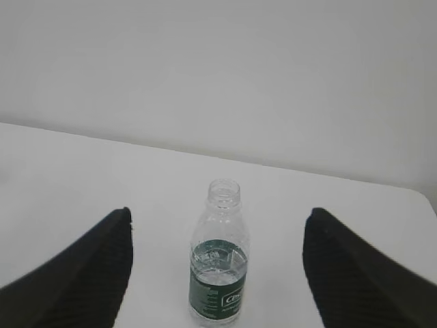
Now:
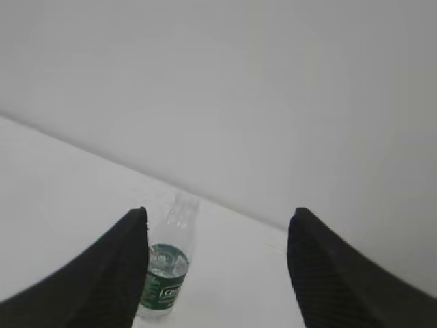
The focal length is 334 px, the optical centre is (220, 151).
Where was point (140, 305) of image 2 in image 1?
[200, 316]
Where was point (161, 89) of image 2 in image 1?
[167, 52]
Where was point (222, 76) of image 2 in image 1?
[234, 16]
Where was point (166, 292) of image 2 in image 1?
[227, 300]
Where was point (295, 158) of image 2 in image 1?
[347, 93]
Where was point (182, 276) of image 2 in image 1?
[242, 277]
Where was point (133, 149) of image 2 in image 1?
[158, 128]
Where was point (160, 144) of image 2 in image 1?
[184, 116]
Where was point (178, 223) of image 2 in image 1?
[221, 221]
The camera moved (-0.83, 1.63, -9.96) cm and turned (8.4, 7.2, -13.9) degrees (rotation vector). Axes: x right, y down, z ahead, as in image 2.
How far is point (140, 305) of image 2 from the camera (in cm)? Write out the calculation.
Same point in image 1: (200, 316)
Lens distortion: small
Corrected for the turn = (200, 316) rotated by (-8.4, -7.2, 13.9) degrees = (104, 370)
Disparity in y = 370 − 305 = 65 px
Pixels from centre = 370 − 151 = 219 px
Depth = (focal length × move down − pixels from centre × move ahead) / disparity = (334 × 1.63 − 219 × (-9.96)) / 65 = (544.42 − (-2181.24)) / 65 = 2725.66 / 65 = 41.9 cm
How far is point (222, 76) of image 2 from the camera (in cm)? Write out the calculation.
Same point in image 1: (234, 16)
Lens distortion: small
Corrected for the turn = (234, 16) rotated by (-8.4, -7.2, 13.9) degrees = (217, 72)
Disparity in x = 217 − 222 = -5 px, too small to triangulate
Depth ≈ 61.9 cm
